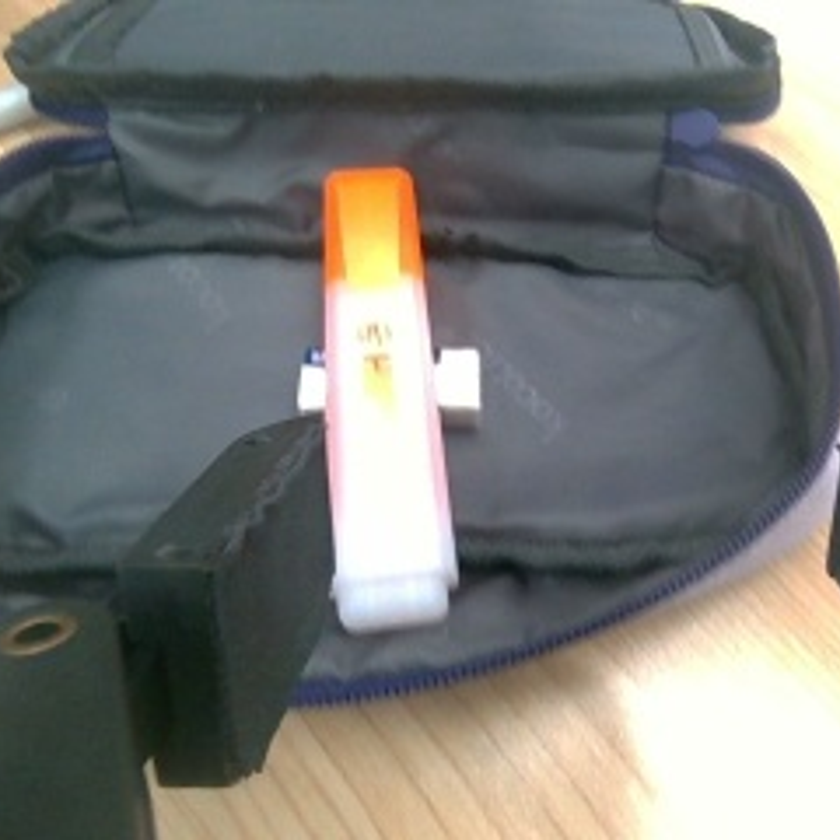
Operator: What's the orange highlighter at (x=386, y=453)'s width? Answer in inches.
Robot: 0.9 in.
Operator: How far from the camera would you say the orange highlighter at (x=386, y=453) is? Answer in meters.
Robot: 0.156 m.
